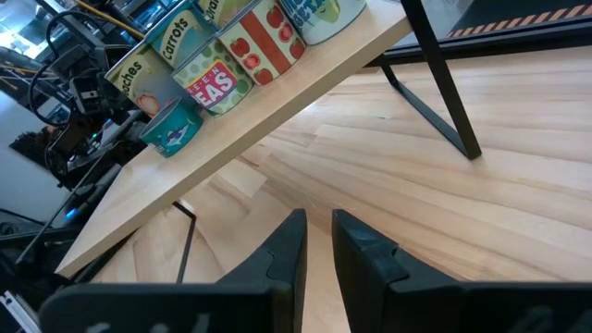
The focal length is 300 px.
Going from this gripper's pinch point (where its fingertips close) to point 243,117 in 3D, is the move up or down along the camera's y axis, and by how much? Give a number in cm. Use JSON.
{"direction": "up", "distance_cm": 6.2}

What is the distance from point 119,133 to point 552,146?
2.249 feet

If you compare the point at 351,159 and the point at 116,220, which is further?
the point at 351,159

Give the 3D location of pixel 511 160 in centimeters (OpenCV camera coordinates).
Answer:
(17.9, -0.6, 24.4)

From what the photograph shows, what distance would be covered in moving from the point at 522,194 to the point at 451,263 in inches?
2.88

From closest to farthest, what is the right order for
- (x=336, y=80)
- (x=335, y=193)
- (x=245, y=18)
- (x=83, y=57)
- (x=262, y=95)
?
(x=336, y=80), (x=245, y=18), (x=262, y=95), (x=335, y=193), (x=83, y=57)

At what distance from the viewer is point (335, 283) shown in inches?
10.51

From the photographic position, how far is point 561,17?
0.304m

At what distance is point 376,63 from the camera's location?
48.0 centimetres

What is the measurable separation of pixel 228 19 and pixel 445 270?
297mm

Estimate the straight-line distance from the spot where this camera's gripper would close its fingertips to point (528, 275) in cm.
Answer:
16.4

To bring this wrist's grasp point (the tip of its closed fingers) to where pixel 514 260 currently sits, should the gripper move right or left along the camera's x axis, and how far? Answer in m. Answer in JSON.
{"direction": "right", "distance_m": 0.135}

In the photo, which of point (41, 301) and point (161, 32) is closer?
point (161, 32)

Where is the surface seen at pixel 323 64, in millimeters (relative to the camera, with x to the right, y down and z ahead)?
(23, -78, 227)

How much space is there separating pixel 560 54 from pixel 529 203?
0.573 ft

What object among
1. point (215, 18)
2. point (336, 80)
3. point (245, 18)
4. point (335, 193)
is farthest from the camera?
point (335, 193)

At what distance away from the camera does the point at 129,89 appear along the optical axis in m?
0.343

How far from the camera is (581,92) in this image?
0.245m

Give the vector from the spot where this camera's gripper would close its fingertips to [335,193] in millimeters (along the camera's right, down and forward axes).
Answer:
(38, 11, 238)

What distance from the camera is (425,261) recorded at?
232 millimetres

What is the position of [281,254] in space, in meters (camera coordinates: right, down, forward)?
(-0.003, 0.020, 0.070)

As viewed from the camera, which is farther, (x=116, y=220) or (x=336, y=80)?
(x=116, y=220)

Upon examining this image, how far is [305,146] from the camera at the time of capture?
1.499ft

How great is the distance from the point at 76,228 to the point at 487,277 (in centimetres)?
73.1

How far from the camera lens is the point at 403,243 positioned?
253 mm

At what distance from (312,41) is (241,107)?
3.42 inches

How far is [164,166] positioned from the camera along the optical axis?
310 millimetres
